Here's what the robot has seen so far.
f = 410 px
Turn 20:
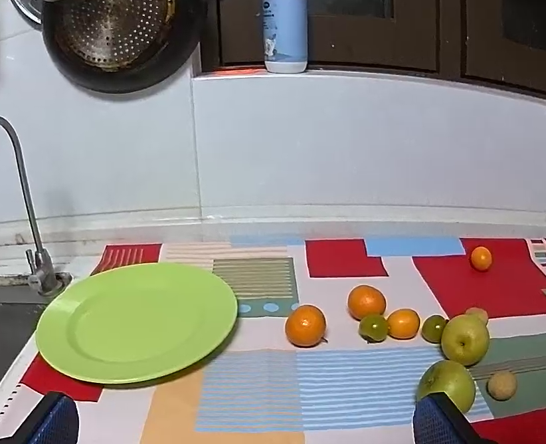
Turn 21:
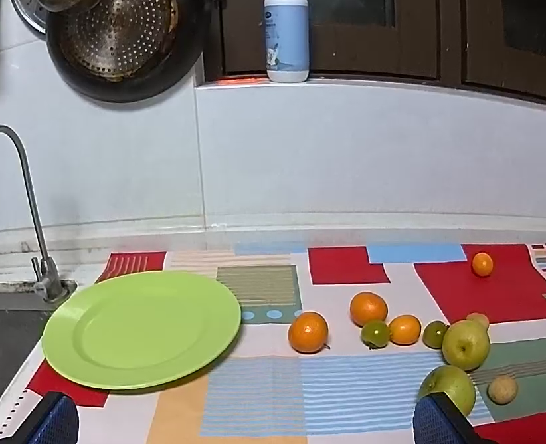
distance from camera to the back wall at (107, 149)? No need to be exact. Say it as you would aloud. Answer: Twenty-two inches.
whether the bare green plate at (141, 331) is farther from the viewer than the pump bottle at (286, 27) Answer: No.
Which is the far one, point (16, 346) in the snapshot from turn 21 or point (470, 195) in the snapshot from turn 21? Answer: Point (470, 195) in the snapshot from turn 21.
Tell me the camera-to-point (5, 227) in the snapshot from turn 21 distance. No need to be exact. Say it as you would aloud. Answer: Twenty-three inches.
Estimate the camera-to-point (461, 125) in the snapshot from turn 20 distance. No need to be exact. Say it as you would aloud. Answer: Twenty-two inches.
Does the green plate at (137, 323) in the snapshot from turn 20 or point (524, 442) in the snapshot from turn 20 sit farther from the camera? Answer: The green plate at (137, 323) in the snapshot from turn 20.
